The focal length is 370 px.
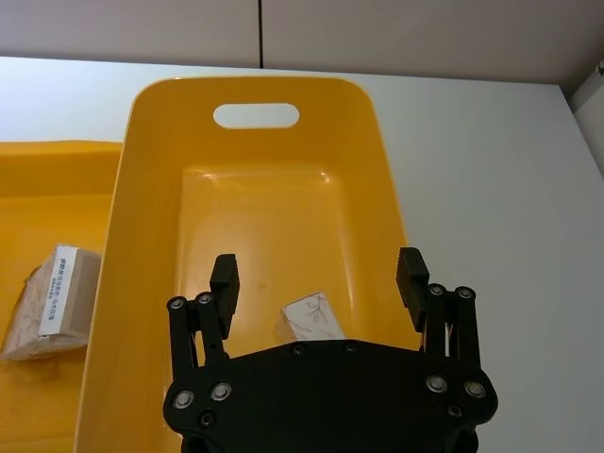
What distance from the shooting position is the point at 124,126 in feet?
1.50

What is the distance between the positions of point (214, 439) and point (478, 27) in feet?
1.69

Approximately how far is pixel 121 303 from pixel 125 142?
4.67 inches

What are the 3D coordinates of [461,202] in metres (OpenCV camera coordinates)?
(0.181, -0.027, 0.425)

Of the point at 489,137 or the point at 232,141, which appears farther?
the point at 489,137

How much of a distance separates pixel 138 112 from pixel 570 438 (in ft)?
1.52

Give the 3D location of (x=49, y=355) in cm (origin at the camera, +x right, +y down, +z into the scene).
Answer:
(-20.8, 10.6, 30.0)

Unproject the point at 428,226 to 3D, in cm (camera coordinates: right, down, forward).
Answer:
(13.7, 0.1, 40.5)

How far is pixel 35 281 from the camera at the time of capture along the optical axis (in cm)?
28.9

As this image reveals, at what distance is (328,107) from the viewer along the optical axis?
1.137 ft

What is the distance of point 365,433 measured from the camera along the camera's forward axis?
0.10m

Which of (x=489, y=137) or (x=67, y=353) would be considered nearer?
(x=67, y=353)

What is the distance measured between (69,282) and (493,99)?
1.768 feet

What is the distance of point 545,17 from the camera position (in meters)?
0.43

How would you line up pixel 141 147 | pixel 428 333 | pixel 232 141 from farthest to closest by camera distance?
1. pixel 232 141
2. pixel 141 147
3. pixel 428 333

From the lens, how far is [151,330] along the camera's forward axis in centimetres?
29.7

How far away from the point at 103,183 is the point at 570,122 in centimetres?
59.2

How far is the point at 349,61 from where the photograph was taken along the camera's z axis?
50.0cm

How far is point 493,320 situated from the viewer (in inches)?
14.41

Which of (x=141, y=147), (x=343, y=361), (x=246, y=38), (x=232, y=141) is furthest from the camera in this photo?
(x=246, y=38)

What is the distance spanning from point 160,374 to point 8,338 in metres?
0.13

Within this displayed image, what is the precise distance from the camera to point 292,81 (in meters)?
0.32

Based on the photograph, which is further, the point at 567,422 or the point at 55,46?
the point at 55,46
